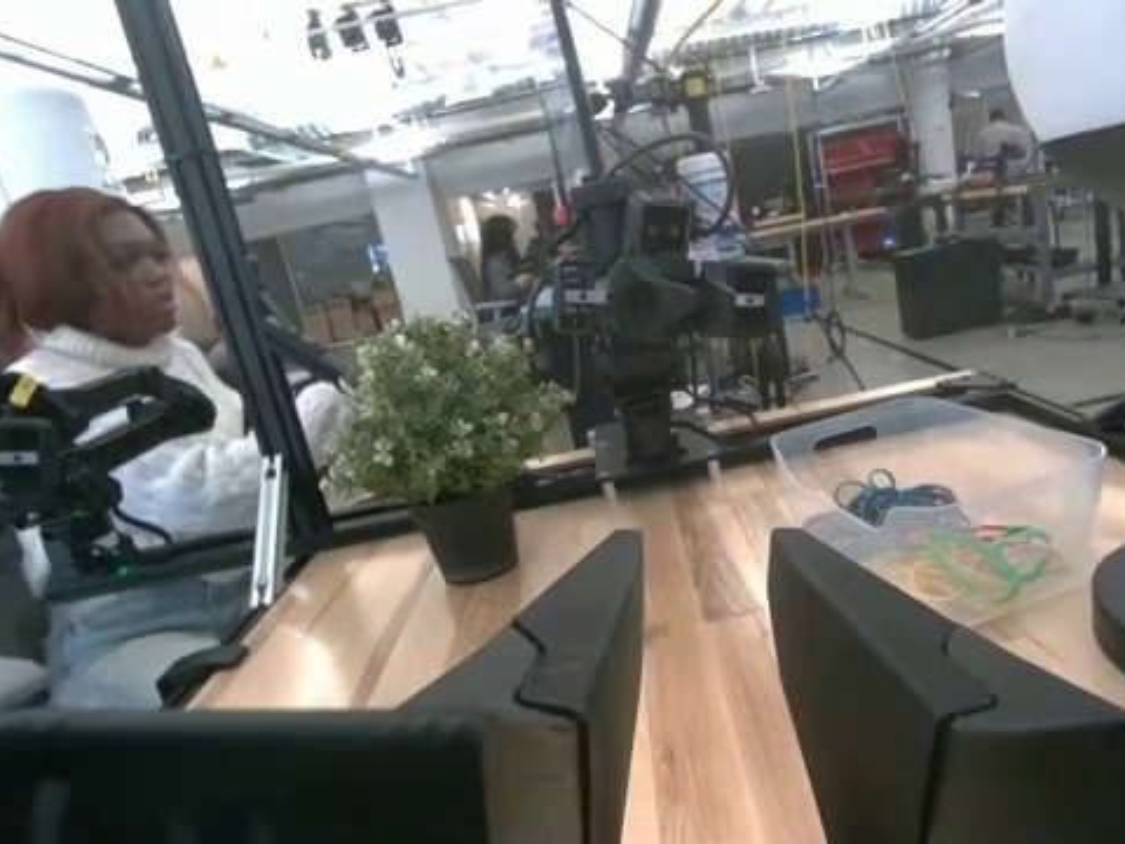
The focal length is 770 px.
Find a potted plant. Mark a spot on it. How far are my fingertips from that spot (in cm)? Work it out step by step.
Where the fingertips would meet: pixel (710, 556), depth ≈ 10.9 cm
Potted plant: pixel (453, 411), depth ≈ 55.0 cm
Ahead = object depth − fingertip depth = 55.0 − 10.9 = 44.1 cm
Right of the fingertips ≈ -14.2 cm
Down from the fingertips ≈ -2.9 cm
Distance = √(ahead² + right² + down²) = √(44.1² + (-14.2)² + (-2.9)²) = 46.4 cm
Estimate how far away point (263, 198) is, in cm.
433.2
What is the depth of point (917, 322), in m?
4.548
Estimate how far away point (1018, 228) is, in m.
4.588
